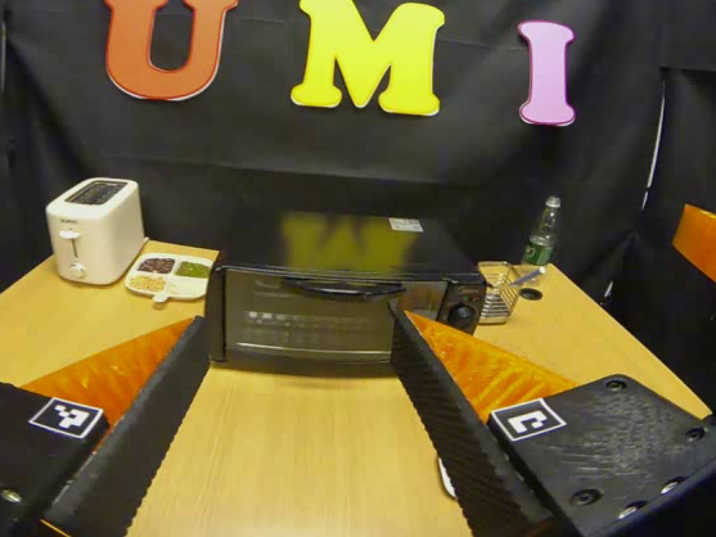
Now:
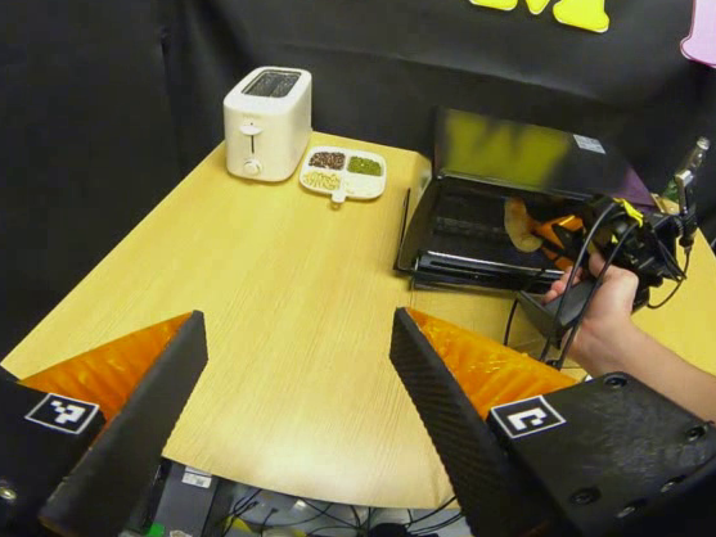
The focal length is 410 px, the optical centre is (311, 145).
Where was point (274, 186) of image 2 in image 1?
[101, 289]
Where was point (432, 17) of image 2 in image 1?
[258, 121]
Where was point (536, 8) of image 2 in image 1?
[361, 101]
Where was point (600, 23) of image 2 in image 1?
[430, 106]
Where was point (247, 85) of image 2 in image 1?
[73, 194]
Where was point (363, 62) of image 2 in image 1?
[193, 172]
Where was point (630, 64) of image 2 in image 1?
[467, 141]
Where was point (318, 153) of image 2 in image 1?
[148, 259]
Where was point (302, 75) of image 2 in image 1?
[128, 184]
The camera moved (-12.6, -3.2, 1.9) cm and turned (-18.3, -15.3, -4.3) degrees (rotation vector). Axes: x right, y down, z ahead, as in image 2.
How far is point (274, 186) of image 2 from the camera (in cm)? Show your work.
In image 1: (101, 289)
Lens distortion: too large to triangulate
Estimated depth ≈ 66.0 cm
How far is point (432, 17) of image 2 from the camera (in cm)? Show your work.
In image 1: (258, 121)
Lens distortion: too large to triangulate
Estimated depth ≈ 79.4 cm
